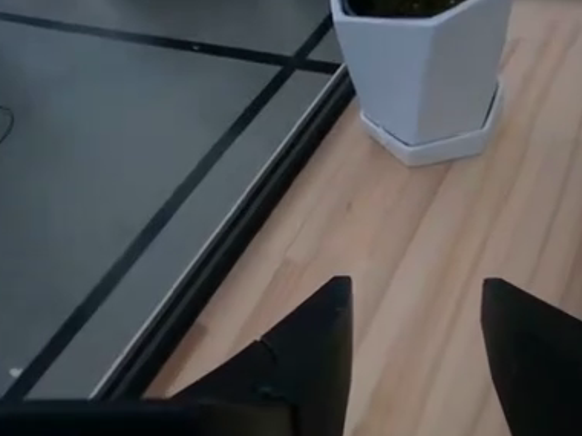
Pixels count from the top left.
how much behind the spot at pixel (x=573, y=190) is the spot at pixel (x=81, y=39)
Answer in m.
2.58 m
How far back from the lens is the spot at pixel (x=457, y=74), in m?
0.35 m
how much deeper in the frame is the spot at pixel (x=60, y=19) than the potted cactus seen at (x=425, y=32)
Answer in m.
2.87 m
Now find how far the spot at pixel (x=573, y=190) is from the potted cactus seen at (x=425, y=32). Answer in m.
0.17 m
